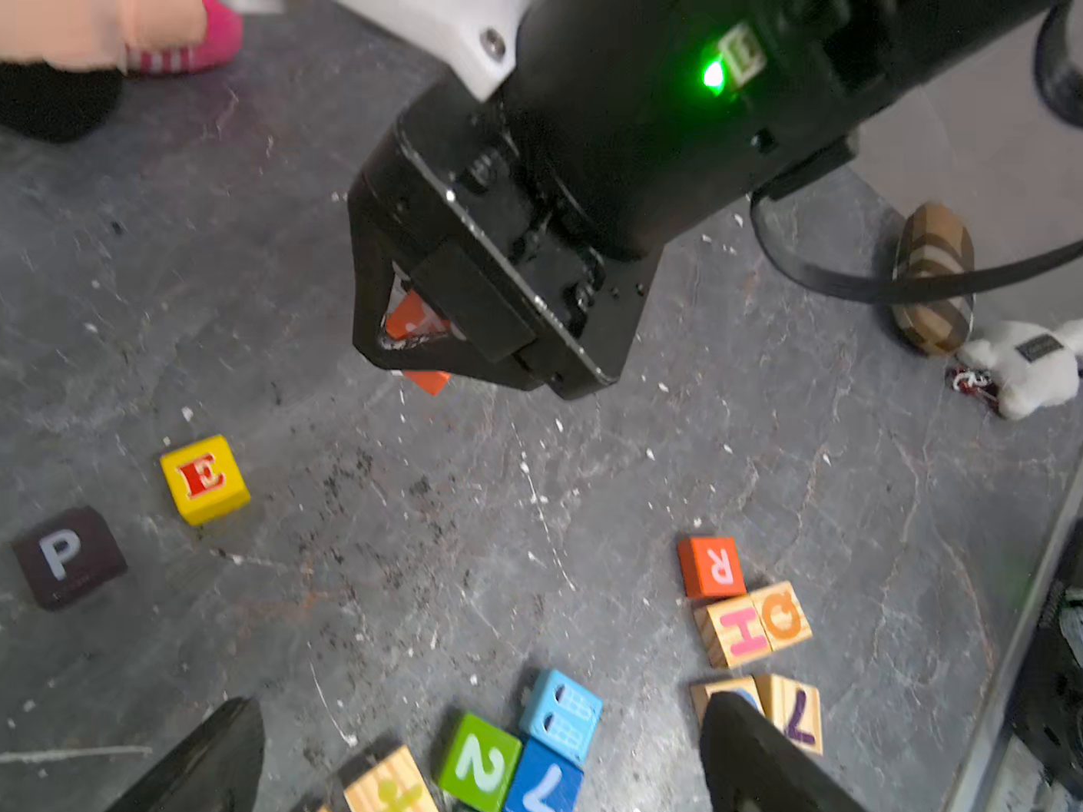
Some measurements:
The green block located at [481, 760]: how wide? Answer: Somewhere near 2.9 centimeters.
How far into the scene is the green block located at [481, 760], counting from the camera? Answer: 22.4 centimeters or so.
